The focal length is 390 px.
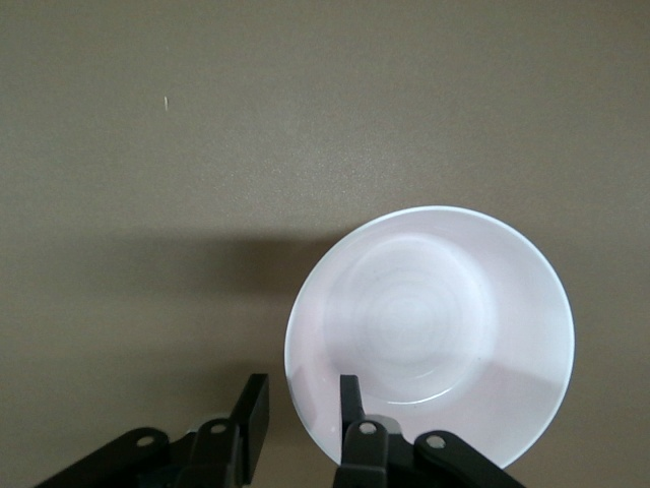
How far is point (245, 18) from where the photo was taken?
185 mm

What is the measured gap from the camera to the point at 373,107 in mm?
192

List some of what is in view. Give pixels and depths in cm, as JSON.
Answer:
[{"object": "pink bowl", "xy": [436, 315], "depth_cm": 20.3}]

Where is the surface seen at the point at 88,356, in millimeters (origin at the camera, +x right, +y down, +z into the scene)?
(-119, 53, 193)

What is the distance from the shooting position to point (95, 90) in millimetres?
183

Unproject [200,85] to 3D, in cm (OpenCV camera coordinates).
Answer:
(-6.1, -7.7, 18.6)

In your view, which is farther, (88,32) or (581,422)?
(581,422)

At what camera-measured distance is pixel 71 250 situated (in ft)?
0.619

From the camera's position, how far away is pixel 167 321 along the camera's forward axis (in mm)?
194

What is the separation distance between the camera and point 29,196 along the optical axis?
0.185 m

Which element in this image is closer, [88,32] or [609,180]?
[88,32]

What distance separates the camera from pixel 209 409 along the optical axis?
0.200m

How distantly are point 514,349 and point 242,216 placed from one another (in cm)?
14.6

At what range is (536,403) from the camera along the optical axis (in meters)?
0.170

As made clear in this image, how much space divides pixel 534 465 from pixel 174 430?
194 mm

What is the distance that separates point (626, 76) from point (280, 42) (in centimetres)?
17.4

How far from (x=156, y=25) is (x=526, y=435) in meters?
0.248
